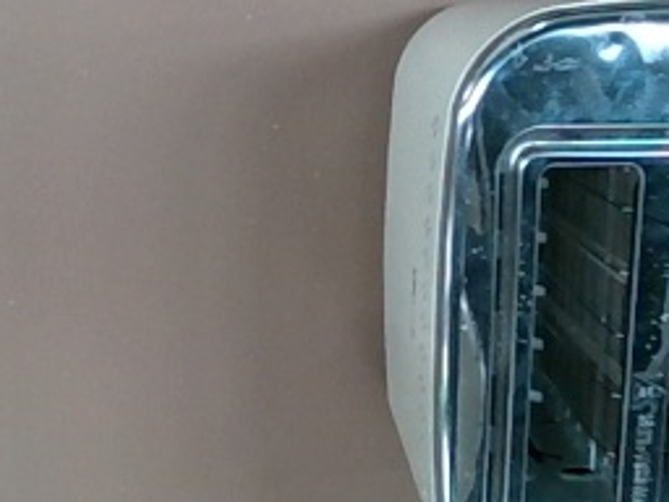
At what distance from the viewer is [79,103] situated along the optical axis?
0.524 meters

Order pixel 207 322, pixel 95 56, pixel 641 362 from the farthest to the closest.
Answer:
pixel 207 322, pixel 95 56, pixel 641 362

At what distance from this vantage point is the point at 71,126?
0.527 meters

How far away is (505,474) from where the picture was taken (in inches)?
15.76

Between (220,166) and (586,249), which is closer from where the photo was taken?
(586,249)

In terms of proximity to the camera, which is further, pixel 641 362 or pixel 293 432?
pixel 293 432

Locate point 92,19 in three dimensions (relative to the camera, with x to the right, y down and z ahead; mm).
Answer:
(-127, -121, 515)

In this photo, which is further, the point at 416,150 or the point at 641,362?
the point at 416,150

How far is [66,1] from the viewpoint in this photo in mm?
511

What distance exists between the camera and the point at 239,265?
1.816 feet

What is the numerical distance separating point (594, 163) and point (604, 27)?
0.155ft

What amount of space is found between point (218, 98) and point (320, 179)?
0.070m

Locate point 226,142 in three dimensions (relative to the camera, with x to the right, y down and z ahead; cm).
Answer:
(-5.9, -5.8, 53.6)

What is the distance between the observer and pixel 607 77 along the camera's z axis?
14.22 inches

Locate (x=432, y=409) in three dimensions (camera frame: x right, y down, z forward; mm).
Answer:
(37, 61, 399)

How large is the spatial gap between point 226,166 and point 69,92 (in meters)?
0.092

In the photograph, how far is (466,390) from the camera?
391 millimetres

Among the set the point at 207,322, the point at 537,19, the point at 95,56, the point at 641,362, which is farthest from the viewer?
the point at 207,322

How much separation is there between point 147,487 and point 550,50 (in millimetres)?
354

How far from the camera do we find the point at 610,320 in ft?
1.318

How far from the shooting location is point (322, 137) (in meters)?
0.540

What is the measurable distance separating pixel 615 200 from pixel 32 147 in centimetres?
30.2

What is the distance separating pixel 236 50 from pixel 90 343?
181 mm
